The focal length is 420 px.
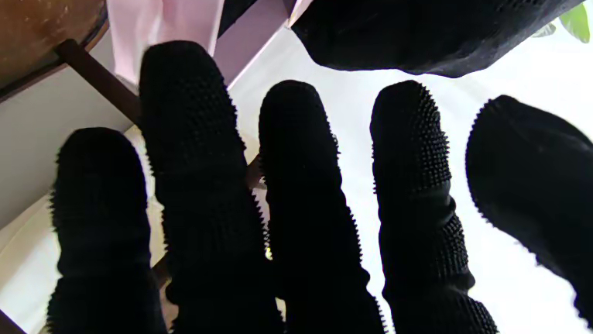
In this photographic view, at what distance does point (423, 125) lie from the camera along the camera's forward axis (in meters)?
0.100

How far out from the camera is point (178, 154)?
8.3 cm

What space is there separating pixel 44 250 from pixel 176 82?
17.20 inches

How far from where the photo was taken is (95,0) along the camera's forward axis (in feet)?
0.902

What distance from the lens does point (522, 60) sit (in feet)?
2.022

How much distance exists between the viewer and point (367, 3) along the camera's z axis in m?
0.161

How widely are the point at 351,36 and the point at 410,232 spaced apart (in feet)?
0.280

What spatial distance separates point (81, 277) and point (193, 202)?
0.034 metres

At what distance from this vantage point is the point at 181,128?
0.271ft

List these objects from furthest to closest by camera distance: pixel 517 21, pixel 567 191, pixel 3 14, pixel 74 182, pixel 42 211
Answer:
pixel 42 211, pixel 3 14, pixel 517 21, pixel 74 182, pixel 567 191

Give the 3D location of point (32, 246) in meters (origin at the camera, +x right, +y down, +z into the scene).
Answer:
(-0.266, 0.079, 0.439)

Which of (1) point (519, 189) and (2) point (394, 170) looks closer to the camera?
(1) point (519, 189)

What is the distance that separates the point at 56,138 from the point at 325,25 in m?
0.313

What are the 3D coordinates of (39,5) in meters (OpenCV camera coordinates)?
(-0.145, -0.091, 0.242)

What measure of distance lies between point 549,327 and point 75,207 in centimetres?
53.7

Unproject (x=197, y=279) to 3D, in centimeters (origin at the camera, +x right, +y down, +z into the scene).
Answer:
(-1.9, 2.2, 8.3)

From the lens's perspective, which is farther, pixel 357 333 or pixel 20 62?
pixel 20 62

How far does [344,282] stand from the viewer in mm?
96

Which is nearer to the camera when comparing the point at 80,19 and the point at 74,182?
the point at 74,182

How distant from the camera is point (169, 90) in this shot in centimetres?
8.3

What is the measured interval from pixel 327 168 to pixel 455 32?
0.252 ft

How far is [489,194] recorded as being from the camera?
72 mm

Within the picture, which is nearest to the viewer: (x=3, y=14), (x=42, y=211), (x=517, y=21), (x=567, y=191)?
(x=567, y=191)
